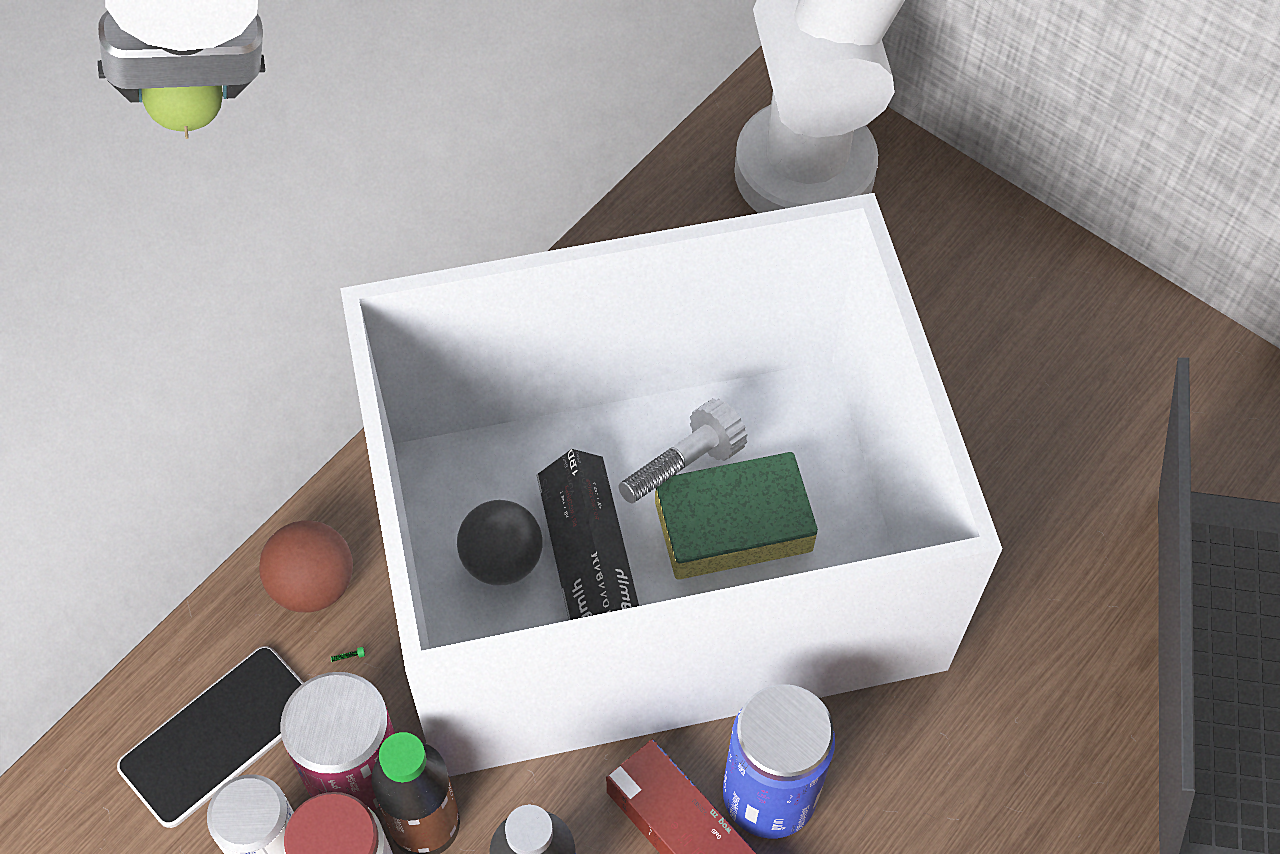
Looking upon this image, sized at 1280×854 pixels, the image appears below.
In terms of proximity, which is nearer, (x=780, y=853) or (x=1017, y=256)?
(x=780, y=853)

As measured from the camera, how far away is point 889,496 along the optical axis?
1.380m

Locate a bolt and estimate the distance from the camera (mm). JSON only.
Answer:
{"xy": [706, 436], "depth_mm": 1392}

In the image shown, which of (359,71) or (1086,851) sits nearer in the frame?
(1086,851)

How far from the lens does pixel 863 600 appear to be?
118.4cm

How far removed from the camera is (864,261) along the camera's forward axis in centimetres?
132.0

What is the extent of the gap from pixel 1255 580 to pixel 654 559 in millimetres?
475

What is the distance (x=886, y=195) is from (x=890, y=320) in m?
0.324

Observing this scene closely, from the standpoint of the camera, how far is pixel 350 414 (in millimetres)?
2180

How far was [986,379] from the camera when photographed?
4.855 feet

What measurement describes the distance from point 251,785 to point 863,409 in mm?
564

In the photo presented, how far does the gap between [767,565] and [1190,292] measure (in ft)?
1.517

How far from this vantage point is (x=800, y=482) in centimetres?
138.4

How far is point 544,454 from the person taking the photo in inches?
56.57

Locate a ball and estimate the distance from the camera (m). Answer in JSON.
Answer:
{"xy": [306, 566], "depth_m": 1.315}

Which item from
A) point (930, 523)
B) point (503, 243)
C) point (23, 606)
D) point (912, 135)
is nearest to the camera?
point (930, 523)

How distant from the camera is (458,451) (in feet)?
4.716

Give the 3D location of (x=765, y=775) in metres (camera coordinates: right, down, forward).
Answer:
(0.084, 0.234, 1.170)

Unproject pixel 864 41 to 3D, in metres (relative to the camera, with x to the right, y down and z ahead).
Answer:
(0.178, -0.305, 1.382)
